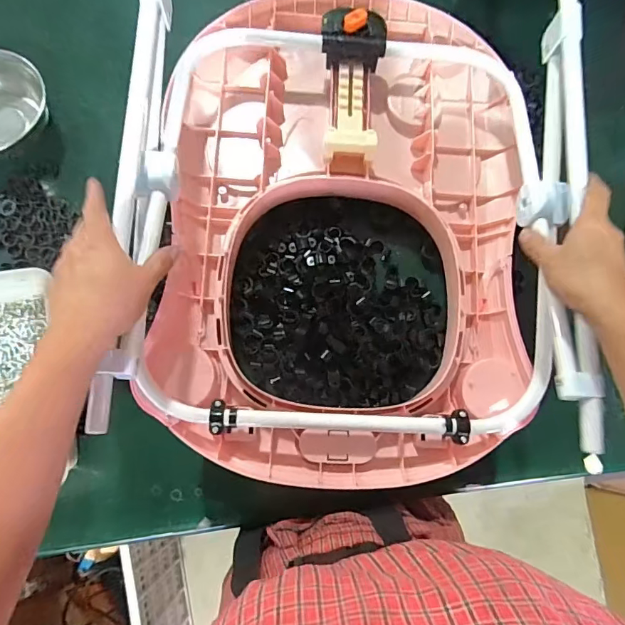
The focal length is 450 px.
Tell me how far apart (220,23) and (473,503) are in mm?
1256

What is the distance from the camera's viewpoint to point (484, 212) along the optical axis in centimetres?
56.4

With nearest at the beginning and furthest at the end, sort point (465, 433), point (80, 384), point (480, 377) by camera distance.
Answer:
point (80, 384) → point (465, 433) → point (480, 377)

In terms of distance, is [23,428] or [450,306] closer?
[23,428]

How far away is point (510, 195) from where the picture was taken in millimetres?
550

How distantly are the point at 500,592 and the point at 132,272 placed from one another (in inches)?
13.83

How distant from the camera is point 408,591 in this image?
22.0cm

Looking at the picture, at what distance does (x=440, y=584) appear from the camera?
0.221 meters

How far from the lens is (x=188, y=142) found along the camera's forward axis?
57.8cm

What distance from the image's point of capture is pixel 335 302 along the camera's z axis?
0.540 metres

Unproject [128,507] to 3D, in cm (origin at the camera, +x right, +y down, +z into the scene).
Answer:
(-20.3, 21.7, 49.6)

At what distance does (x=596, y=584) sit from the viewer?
1292 mm

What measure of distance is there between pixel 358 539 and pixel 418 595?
0.649 ft

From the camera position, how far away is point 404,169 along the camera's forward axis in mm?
587

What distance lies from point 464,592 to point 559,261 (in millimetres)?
307

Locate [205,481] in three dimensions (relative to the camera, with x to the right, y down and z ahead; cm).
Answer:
(-12.0, 19.2, 50.5)

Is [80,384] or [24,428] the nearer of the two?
[24,428]

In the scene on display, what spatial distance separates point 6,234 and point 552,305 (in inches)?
25.06

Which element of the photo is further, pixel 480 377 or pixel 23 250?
pixel 23 250

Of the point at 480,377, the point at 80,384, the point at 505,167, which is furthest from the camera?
the point at 505,167

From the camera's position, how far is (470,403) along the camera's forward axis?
49.0 cm

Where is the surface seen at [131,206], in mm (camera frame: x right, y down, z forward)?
(-165, -97, 423)

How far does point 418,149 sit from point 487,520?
1096 mm
